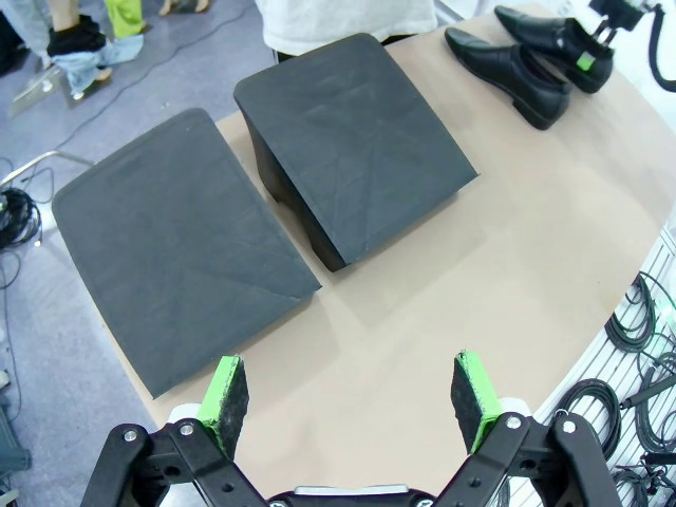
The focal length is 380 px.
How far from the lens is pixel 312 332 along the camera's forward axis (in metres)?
0.43

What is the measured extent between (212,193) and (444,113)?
39.6cm

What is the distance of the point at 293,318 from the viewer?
1.436 feet

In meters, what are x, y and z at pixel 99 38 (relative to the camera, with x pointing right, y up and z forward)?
(-1.318, 1.247, 1.464)

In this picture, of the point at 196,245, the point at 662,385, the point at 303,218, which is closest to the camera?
the point at 196,245

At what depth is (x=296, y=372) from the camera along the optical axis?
0.42 meters

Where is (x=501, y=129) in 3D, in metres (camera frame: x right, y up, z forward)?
(0.262, 0.235, 0.570)

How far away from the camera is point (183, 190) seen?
0.37 metres

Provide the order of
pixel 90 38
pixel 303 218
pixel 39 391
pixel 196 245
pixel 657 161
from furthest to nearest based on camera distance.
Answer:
1. pixel 90 38
2. pixel 39 391
3. pixel 657 161
4. pixel 303 218
5. pixel 196 245

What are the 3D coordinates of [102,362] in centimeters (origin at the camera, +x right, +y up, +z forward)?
(-84.4, -32.5, 111.7)

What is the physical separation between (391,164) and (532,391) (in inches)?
13.26

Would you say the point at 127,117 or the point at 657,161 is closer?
the point at 657,161

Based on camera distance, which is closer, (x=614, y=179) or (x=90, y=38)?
(x=614, y=179)

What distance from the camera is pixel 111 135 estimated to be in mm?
1415

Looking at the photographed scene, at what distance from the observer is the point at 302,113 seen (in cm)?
41.9

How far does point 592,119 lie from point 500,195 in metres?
0.35

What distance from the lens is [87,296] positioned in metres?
1.19

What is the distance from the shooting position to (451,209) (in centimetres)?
50.5

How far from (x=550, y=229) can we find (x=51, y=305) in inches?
62.39

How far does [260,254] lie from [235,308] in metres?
0.06

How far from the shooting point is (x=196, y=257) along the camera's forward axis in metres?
0.36

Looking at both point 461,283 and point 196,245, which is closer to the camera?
point 196,245

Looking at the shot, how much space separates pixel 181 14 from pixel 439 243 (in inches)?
87.70
